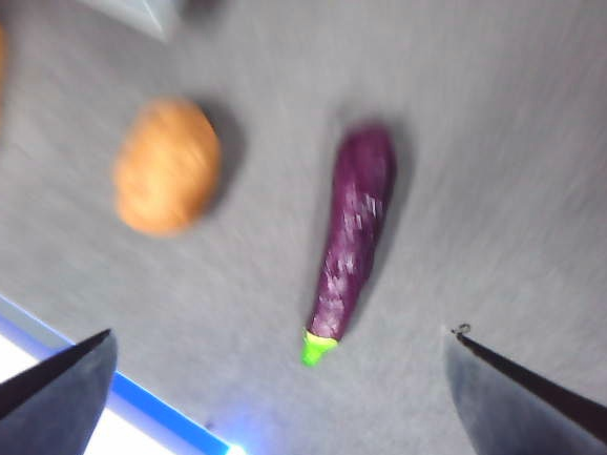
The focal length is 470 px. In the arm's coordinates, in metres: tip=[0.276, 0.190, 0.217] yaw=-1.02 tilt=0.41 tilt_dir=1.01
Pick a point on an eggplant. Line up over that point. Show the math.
Eggplant: pixel (364, 172)
Spot straight below the gripper: (334, 289)
Gap right in the picture ≈ 0.019 m
Gap up in the picture ≈ 0.074 m
Picture right, in the arm's axes = (cos(yaw), sin(yaw)) = (cos(-1.02), sin(-1.02)) = (0.523, -0.852)
Picture up, in the arm's axes = (-sin(yaw), cos(yaw)) = (0.852, 0.523)
Move = gap right · picture right + gap up · picture up = 0.019 · (0.523, -0.852) + 0.074 · (0.852, 0.523) = (0.073, 0.023) m
Goal = tip + move = (0.276, 0.190) + (0.073, 0.023) = (0.349, 0.213) m
Distance to move = √(0.073² + 0.023²) = 0.077 m
Lined up before the move (within 0.02 m)? 0.077 ≥ 0.02, so no
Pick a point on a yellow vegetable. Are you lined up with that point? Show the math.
Yellow vegetable: pixel (166, 179)
Spot straight below the gripper: (334, 289)
Gap right in the picture ≈ -0.106 m
Gap up in the picture ≈ 0.070 m
Picture right, in the arm's axes = (cos(yaw), sin(yaw)) = (cos(-1.02), sin(-1.02)) = (0.523, -0.852)
Picture up, in the arm's axes = (-sin(yaw), cos(yaw)) = (0.852, 0.523)
Move = gap right · picture right + gap up · picture up = -0.106 · (0.523, -0.852) + 0.070 · (0.852, 0.523) = (0.004, 0.127) m
Goal = tip + move = (0.276, 0.190) + (0.004, 0.127) = (0.280, 0.317) m
Distance to move = √(0.004² + 0.127²) = 0.127 m
Lined up (within 0.02 m)? 0.127 ≥ 0.02, so no
